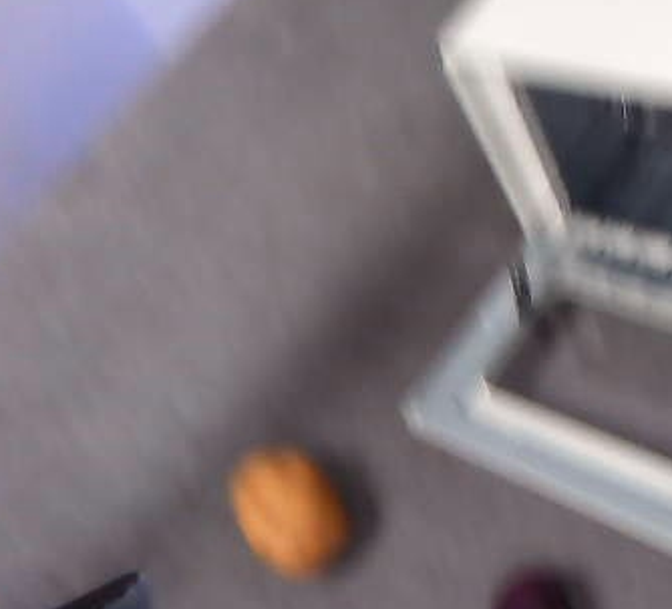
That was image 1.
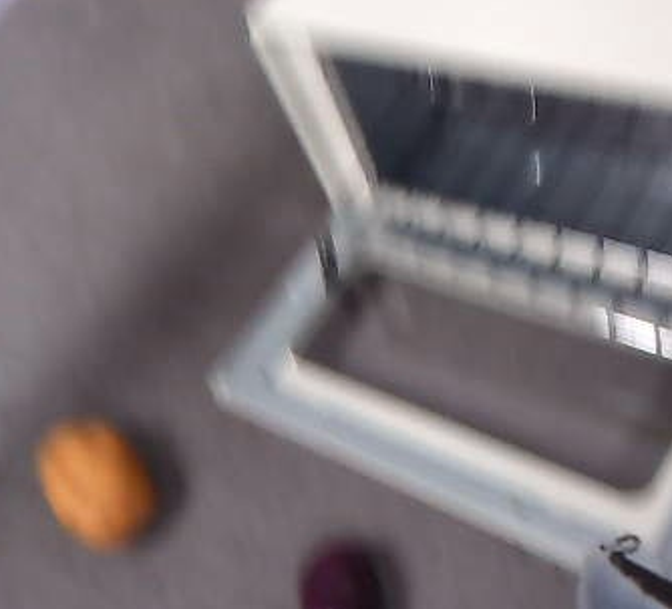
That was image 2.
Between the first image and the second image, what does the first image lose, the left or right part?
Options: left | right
right
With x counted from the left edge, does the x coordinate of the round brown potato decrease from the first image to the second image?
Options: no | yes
yes
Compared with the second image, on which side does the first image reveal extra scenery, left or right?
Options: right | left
left
